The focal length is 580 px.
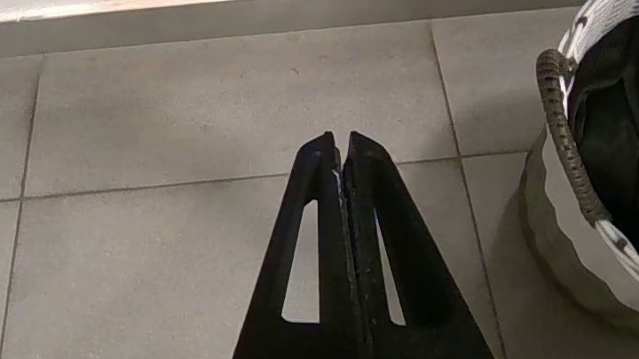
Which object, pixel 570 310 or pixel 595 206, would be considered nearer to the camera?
pixel 595 206

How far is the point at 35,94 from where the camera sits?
2.684ft

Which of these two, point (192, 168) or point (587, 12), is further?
point (192, 168)

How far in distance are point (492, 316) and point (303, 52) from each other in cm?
44.7

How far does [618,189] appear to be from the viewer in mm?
453

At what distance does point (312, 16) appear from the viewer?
84.3 cm

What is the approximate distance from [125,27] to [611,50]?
625mm

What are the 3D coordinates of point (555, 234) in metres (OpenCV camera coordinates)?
(0.210, 0.049, 0.529)

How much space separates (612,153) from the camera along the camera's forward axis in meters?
0.453

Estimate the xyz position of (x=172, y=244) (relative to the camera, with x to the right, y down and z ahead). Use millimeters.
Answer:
(-186, 81, 727)

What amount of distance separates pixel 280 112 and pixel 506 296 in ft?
1.241

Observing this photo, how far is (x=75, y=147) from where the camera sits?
78.3 centimetres

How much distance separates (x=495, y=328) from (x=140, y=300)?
422mm

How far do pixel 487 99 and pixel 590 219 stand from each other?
44.3 cm

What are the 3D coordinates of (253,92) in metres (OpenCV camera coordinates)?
(-0.095, -0.125, 0.824)

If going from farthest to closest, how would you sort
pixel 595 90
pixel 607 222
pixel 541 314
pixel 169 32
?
1. pixel 169 32
2. pixel 541 314
3. pixel 595 90
4. pixel 607 222

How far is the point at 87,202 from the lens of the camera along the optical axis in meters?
0.749

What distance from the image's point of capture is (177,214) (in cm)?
74.4

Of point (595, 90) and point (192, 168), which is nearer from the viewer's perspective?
point (595, 90)

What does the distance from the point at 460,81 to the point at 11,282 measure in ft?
2.148

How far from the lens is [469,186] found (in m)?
0.761

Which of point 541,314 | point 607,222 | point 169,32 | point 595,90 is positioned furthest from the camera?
point 169,32

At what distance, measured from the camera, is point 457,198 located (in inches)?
29.67
